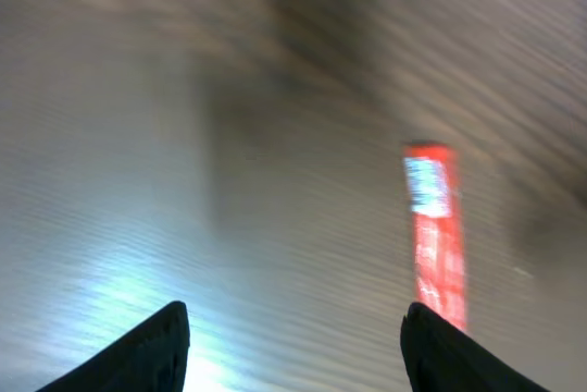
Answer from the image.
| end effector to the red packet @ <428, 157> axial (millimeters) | 139 |
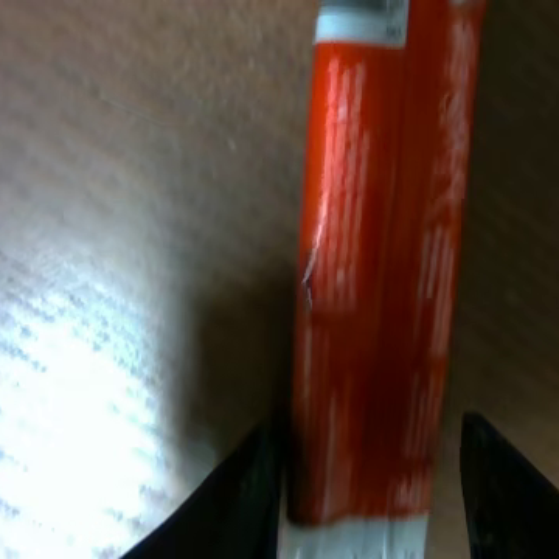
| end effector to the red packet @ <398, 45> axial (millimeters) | 9 |
